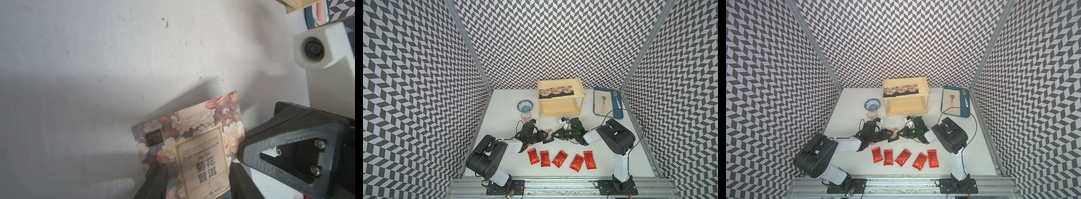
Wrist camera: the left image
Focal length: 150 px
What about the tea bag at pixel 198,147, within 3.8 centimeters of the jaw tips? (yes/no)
yes
